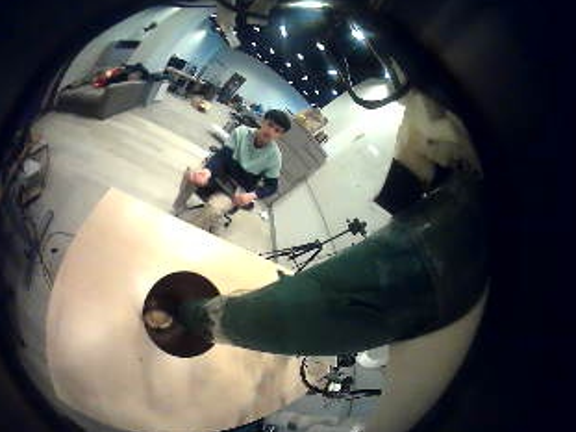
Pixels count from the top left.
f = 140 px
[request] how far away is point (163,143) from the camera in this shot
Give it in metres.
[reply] 1.340 m.
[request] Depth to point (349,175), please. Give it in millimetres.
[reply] 1897 mm.
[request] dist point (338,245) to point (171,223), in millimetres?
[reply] 1524 mm.
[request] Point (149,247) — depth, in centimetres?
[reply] 25.7 cm.
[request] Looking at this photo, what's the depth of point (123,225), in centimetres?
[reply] 21.1 cm.
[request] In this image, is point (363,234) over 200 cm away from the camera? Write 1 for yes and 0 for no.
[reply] 0
